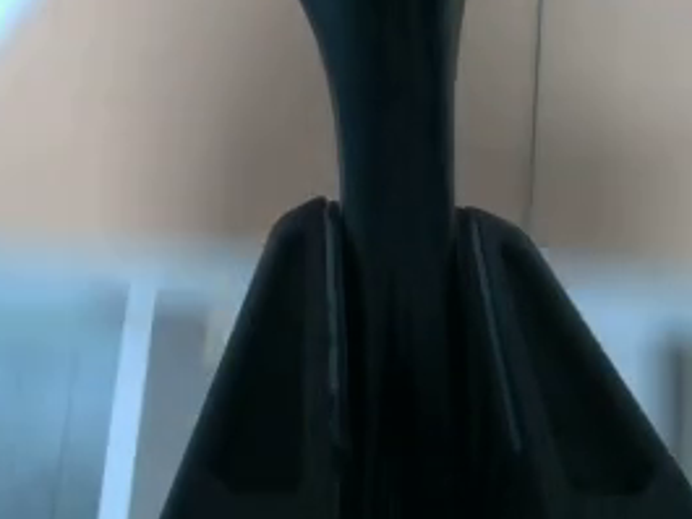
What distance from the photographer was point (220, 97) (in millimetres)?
239

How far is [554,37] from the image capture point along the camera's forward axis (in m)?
0.23

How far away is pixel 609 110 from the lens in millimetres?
221

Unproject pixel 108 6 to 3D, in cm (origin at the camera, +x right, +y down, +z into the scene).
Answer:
(-7.0, -7.5, 24.9)

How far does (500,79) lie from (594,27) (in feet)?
0.09

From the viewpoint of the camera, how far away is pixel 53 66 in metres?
0.25

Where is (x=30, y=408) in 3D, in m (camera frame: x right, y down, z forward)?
(-0.401, 0.189, 1.075)

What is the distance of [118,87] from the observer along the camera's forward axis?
0.24m

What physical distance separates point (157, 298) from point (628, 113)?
0.13m

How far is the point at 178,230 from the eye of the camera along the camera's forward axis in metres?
0.23

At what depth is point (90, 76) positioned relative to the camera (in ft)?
0.81

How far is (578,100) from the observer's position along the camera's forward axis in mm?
223

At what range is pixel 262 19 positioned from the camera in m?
0.24

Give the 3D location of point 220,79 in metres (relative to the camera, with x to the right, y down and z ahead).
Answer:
(-0.036, -0.051, 0.241)
